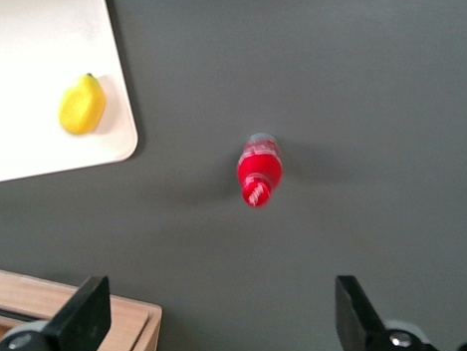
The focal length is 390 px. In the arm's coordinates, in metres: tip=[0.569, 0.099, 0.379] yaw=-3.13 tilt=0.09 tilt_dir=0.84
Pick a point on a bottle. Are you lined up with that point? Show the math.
Bottle: at (259, 163)
Going straight down, the gripper lands at: (253, 138)
Gap right in the picture ~ 0.011 m
Gap up in the picture ~ -0.012 m
Picture right, in the arm's axes = (cos(yaw), sin(yaw)) = (cos(-3.13), sin(-3.13)) = (-1.000, -0.012)
Picture up, in the arm's axes = (-sin(yaw), cos(yaw)) = (0.012, -1.000)
Move = gap right * picture right + gap up * picture up = 0.011 * (-1.000, -0.012) + (-0.012) * (0.012, -1.000) = (-0.011, 0.012) m
Goal = tip + move = (0.569, 0.099) + (-0.011, 0.012) = (0.558, 0.111) m
Distance to move = sqrt((-0.011)**2 + 0.012**2) = 0.016 m
Lined up (within 0.02 m)? 0.016 < 0.02, so yes
